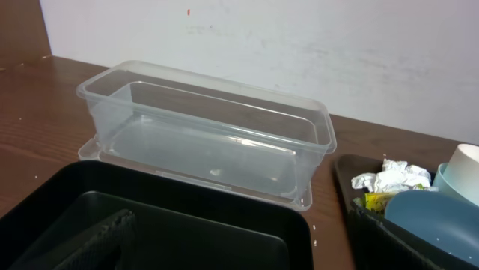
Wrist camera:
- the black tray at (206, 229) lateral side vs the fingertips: Left.
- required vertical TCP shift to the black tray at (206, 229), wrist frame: Down by 14.5 cm.
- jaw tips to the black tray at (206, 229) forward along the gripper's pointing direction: 13.0 cm.
